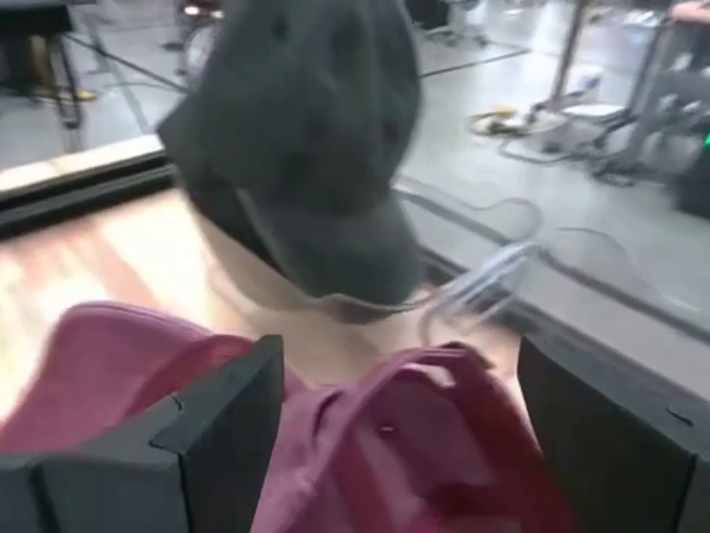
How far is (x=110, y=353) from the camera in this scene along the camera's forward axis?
0.282 meters

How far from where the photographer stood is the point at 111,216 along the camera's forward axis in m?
0.511

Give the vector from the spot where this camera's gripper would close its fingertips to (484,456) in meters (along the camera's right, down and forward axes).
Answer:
(0.044, 0.061, 0.093)

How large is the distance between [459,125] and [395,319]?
3.178 metres

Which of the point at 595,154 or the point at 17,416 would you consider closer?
the point at 17,416

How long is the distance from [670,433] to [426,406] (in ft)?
0.518

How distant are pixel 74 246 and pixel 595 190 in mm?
2623

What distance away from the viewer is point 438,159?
283.4 centimetres

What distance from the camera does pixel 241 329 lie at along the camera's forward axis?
377 mm

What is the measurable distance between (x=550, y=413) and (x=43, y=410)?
1.002ft

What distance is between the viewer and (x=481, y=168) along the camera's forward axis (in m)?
2.750

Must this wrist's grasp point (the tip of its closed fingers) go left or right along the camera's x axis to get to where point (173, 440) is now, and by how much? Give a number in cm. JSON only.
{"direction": "left", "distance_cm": 3.4}

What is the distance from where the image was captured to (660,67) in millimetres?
2642

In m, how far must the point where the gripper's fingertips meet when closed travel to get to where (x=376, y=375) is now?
0.071

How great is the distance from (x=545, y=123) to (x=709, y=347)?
2127 millimetres

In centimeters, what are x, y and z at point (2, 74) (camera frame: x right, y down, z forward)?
(-236.8, -128.6, 320.9)

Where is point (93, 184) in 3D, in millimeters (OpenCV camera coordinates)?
(-293, -92, 537)

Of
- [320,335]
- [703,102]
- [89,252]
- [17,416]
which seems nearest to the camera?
[17,416]

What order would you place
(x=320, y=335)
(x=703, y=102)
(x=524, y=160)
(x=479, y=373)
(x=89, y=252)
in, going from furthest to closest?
(x=524, y=160) → (x=703, y=102) → (x=89, y=252) → (x=320, y=335) → (x=479, y=373)

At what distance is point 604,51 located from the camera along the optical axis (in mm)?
3068

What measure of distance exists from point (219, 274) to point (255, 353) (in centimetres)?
35.3

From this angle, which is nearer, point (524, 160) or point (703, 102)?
point (703, 102)

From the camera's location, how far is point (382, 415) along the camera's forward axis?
223 mm

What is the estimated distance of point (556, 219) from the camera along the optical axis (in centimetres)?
226.9

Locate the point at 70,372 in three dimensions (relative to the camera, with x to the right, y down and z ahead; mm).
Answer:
(-174, 65, 292)

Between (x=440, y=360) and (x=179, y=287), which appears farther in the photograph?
(x=179, y=287)

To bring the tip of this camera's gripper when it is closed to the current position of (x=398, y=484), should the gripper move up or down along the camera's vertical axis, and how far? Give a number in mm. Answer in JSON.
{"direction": "down", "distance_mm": 71}
